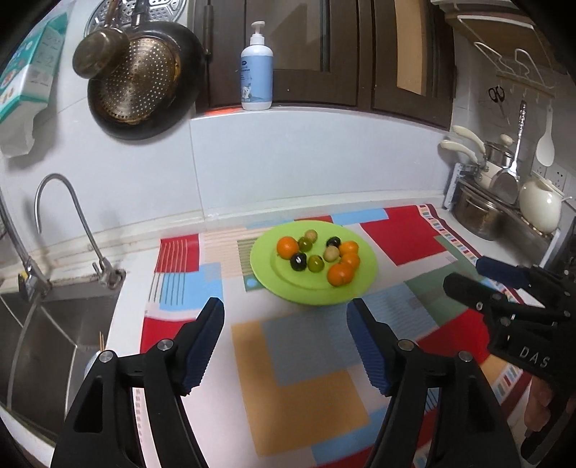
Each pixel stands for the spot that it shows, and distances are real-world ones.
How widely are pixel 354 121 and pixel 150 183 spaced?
0.428 metres

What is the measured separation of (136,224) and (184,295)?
21.4 cm

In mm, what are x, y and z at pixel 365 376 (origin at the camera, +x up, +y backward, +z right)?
(-160, -220, 97)

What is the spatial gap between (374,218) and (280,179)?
9.75 inches

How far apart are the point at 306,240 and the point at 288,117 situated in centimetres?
23.4

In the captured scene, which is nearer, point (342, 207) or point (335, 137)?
point (335, 137)

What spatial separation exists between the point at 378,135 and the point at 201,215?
42.7 cm

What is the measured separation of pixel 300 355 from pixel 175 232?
1.118 feet

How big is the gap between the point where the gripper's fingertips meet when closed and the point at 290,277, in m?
0.225

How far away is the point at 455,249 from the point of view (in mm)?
421

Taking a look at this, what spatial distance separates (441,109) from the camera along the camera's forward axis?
473 mm

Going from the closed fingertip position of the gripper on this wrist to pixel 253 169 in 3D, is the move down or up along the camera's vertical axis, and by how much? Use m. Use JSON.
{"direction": "up", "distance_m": 0.180}

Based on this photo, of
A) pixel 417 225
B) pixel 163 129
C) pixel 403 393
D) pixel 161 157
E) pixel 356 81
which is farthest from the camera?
pixel 417 225

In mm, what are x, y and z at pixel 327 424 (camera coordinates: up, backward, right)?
(-193, -176, 45)

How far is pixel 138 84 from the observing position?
21.6cm

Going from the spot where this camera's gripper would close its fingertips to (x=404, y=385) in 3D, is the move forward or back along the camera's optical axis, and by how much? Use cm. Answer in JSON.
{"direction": "back", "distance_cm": 7.7}

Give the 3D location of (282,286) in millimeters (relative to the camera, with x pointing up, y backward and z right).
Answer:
(-63, -329, -4)

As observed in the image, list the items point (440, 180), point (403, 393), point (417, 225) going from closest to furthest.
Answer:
point (403, 393)
point (417, 225)
point (440, 180)

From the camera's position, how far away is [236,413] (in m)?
0.185

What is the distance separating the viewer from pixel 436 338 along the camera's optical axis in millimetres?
248

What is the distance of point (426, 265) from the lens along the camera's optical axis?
1.242 ft

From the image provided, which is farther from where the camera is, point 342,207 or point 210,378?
point 342,207

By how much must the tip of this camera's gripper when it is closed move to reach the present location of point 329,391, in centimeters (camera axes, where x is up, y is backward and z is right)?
(-13.4, -7.8, 5.1)

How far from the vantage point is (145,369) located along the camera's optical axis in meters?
0.057

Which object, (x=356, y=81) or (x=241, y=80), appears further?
(x=356, y=81)

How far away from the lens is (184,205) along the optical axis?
1.348ft

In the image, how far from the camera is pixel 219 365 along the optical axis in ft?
0.766
